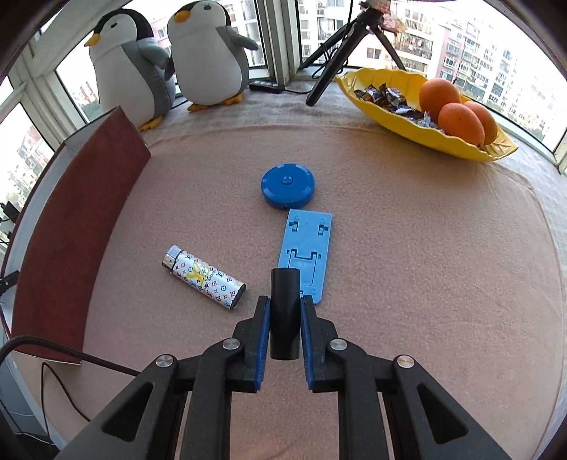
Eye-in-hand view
Seen from the camera, the round blue disc lies at a depth of 19.3 centimetres.
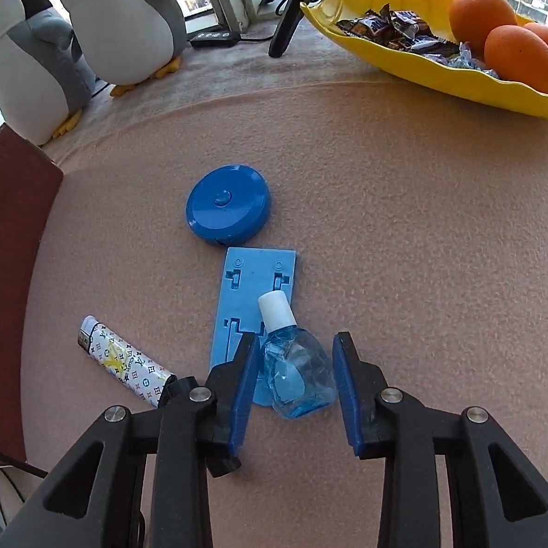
Seen from the camera, the white cap lies at a depth of 12.5 centimetres.
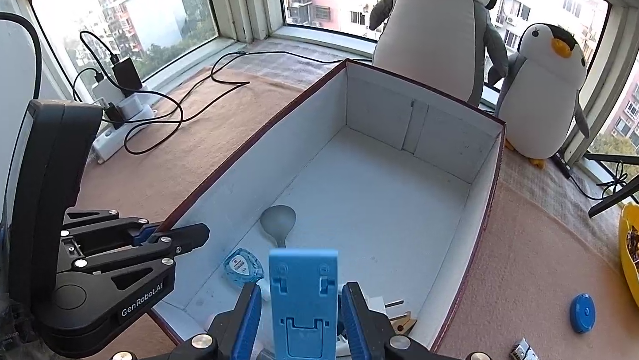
Seen from the camera, the grey spoon lies at a depth of 27.6 centimetres.
